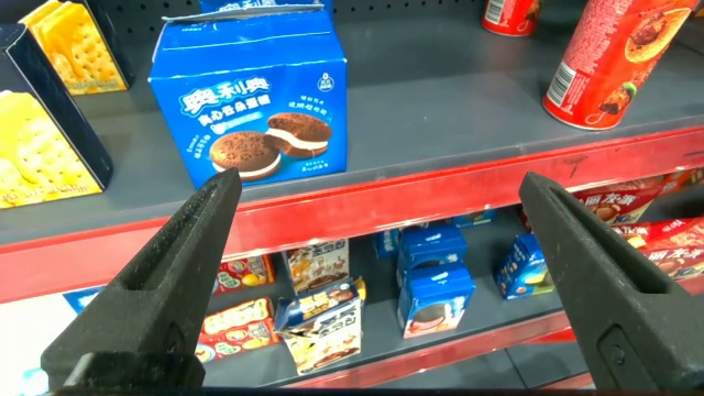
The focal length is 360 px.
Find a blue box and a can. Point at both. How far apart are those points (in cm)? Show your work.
Blue box: pixel (248, 77), depth ≈ 20.4 cm
Can: pixel (627, 28), depth ≈ 25.7 cm
Offset across the image ≈ 26.4 cm
Depth offset = 25.7 - 20.4 = 5.3 cm
Straight-line distance = √(offset across the image² + depth offset²) = √(26.4² + 5.3²) = 26.9 cm
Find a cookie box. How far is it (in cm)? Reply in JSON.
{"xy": [238, 329], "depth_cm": 53.7}
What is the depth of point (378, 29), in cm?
45.1
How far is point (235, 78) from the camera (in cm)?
20.3
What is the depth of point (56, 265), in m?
0.24
